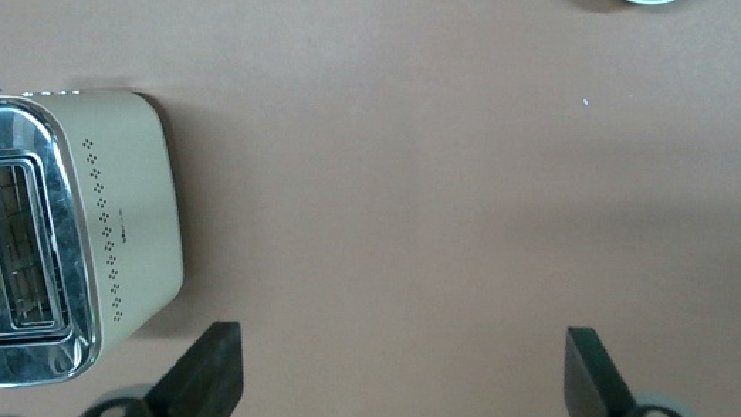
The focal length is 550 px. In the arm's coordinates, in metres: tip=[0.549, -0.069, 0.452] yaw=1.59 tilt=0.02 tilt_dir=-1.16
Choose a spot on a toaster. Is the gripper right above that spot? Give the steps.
Toaster: pixel (80, 217)
Where the gripper would land: (436, 166)
Offset right in the image ≈ -0.294 m
Offset up in the image ≈ -0.015 m
Image right, in the arm's axes = (cos(yaw), sin(yaw)) = (cos(1.59), sin(1.59)) = (-0.019, 1.000)
Image up, in the arm's axes = (-sin(yaw), cos(yaw)) = (-1.000, -0.019)
Move = offset right * image right + offset up * image up = -0.294 * (-0.019, 1.000) + (-0.015) * (-1.000, -0.019) = (0.021, -0.294) m
New position = tip + move = (0.549, -0.069) + (0.021, -0.294) = (0.570, -0.363) m
Distance to move = sqrt(0.021^2 + (-0.294)^2) = 0.295 m
Lined up (within 0.02 m)? 0.295 >= 0.02, so no
